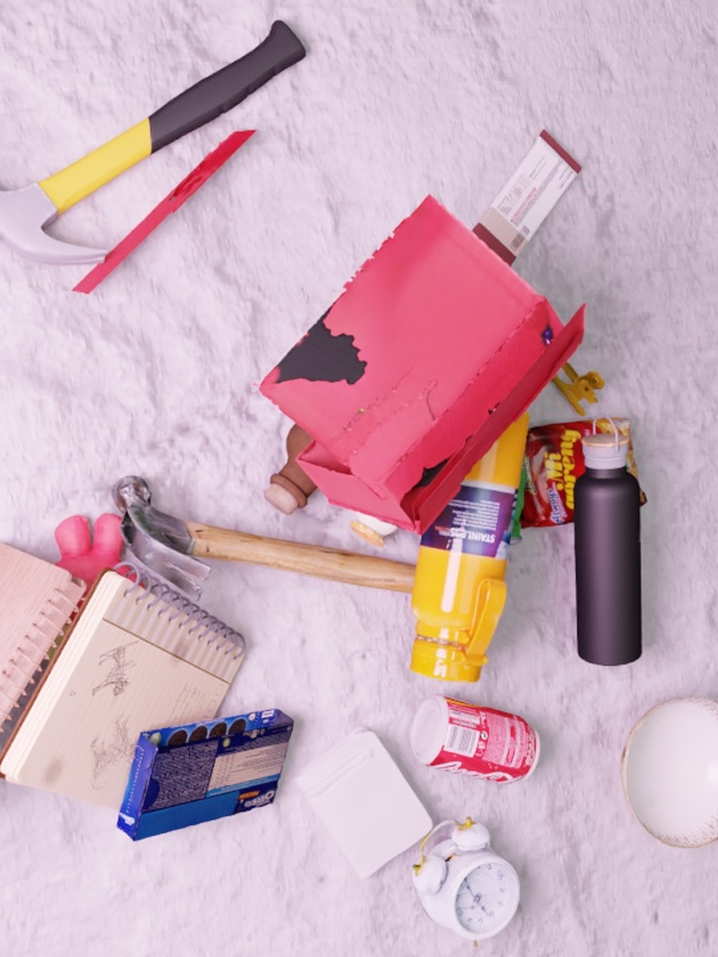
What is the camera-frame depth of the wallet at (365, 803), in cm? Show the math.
Edges: (328, 749), (400, 854)
True size across the line of sight: about 11.1 cm
Size in the image = sqrt((400 - 328)^2 + (854 - 749)^2) = 127 px
Focal length: about 1220 px
Distance from the camera = focal length * true size / size in the image = 1220 * 11.1 / 127 = 106.6 cm
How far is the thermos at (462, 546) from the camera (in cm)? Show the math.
Edges: (516, 418), (472, 683)
True size across the line of sight: about 22.5 cm
Size in the image = sqrt((516 - 472)^2 + (683 - 418)^2) = 269 px
Distance from the camera = focal length * true size / size in the image = 1220 * 22.5 / 269 = 102.0 cm
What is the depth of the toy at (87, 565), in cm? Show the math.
Edges: (65, 519), (68, 639)
True size across the line of sight: about 9.6 cm
Size in the image = sqrt((68 - 65)^2 + (639 - 519)^2) = 120 px
Distance from the camera = focal length * true size / size in the image = 1220 * 9.6 / 120 = 97.6 cm
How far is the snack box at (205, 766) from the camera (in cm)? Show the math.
Edges: (118, 826), (291, 719)
True size across the line of sight: about 16.3 cm
Size in the image = sqrt((291 - 118)^2 + (826 - 719)^2) = 203 px
Distance from the camera = focal length * true size / size in the image = 1220 * 16.3 / 203 = 98.0 cm
